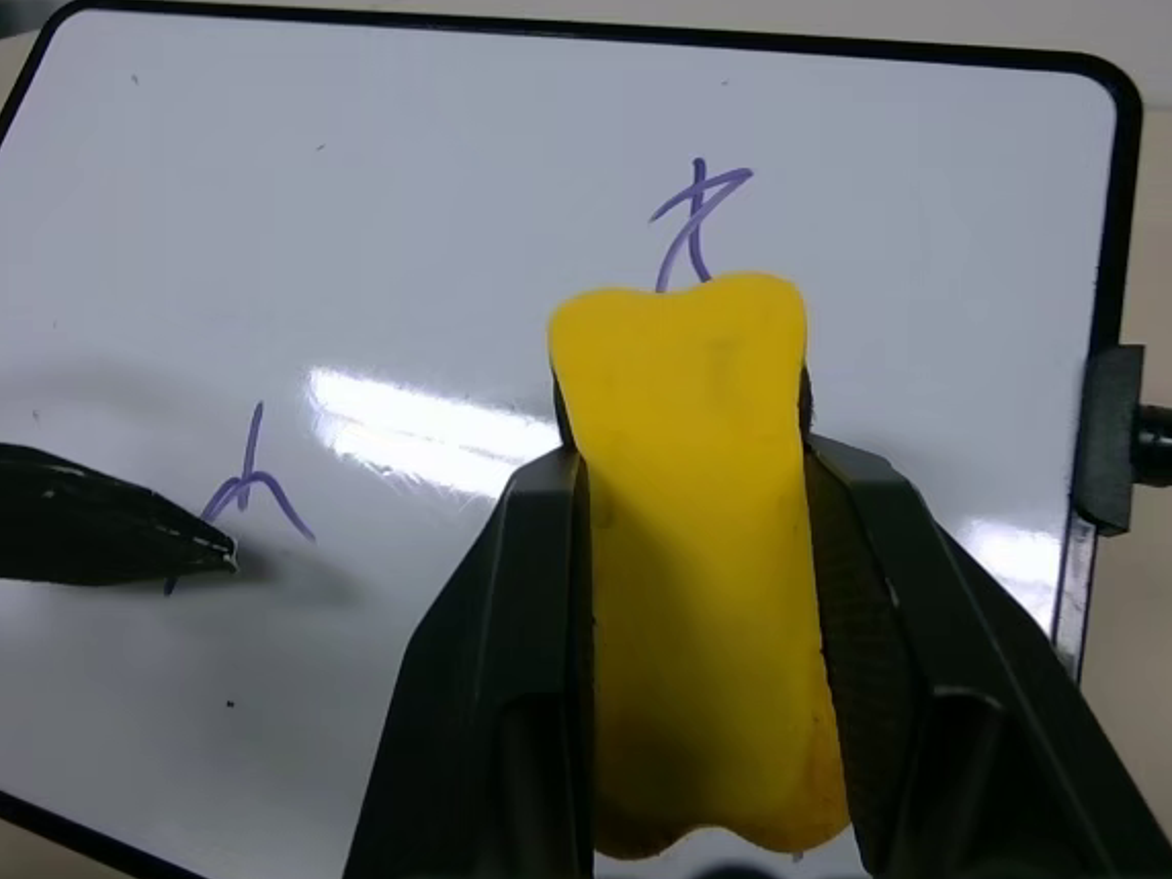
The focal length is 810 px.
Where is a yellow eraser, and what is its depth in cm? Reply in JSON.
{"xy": [716, 726], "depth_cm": 8.9}
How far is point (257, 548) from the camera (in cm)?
16.5
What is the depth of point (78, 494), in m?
0.142
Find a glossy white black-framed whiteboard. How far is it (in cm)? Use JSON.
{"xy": [324, 222], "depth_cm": 18.8}
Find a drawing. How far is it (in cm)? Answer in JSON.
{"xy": [234, 490], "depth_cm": 17.1}
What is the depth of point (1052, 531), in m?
0.136
